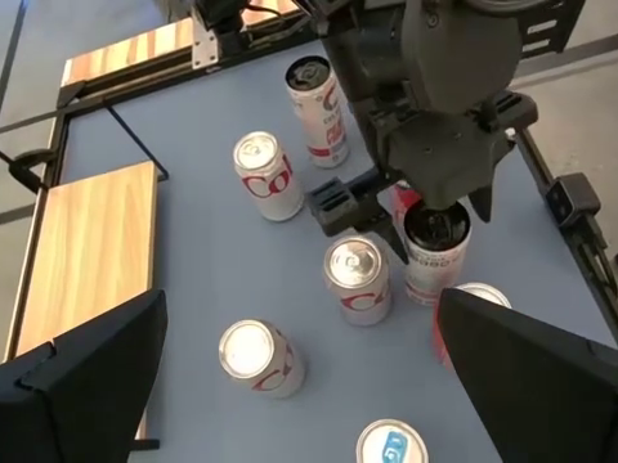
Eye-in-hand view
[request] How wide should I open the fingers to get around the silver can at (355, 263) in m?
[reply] Approximately 0.061 m.
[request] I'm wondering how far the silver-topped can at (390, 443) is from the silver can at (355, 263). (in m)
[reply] Approximately 0.160 m.
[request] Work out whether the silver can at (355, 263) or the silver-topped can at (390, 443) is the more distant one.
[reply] The silver can.
